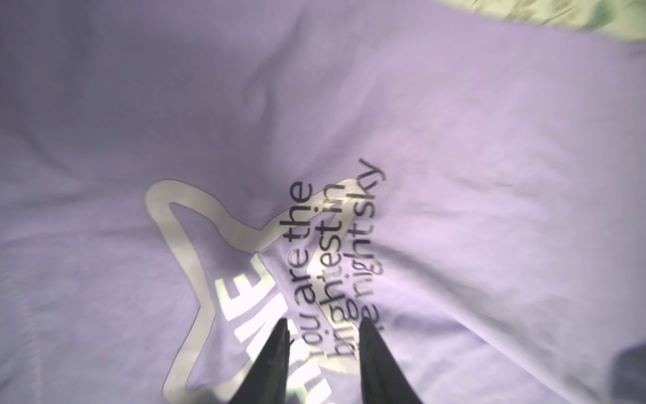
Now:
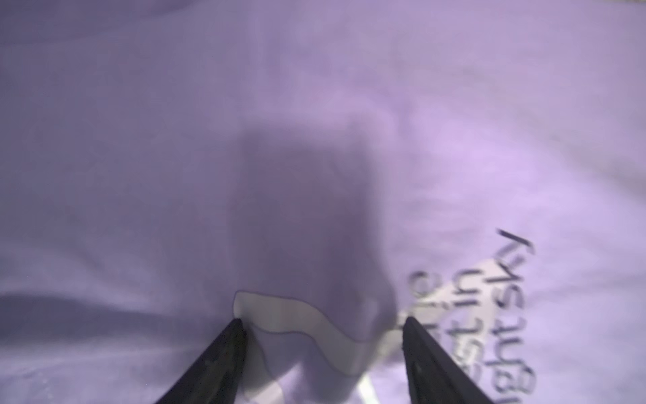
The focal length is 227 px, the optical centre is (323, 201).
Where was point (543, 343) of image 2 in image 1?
[386, 244]
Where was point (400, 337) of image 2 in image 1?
[281, 229]
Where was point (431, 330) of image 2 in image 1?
[304, 226]
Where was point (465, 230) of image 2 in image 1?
[335, 156]
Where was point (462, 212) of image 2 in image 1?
[333, 142]
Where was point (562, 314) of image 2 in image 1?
[400, 225]
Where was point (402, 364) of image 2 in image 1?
[283, 249]
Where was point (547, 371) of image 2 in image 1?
[387, 265]
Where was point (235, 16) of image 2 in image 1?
out of view
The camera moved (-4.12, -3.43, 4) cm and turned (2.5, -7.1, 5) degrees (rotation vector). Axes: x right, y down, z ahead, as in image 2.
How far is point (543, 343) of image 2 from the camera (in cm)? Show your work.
Match in image 1: (386, 244)
Lens distortion: small, but non-square pixels can throw off triangulation
Depth by eye ≈ 10.9 cm
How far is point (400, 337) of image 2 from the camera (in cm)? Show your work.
Match in image 1: (281, 229)
Lens distortion: small, but non-square pixels can throw off triangulation
Depth by eye ≈ 10.4 cm
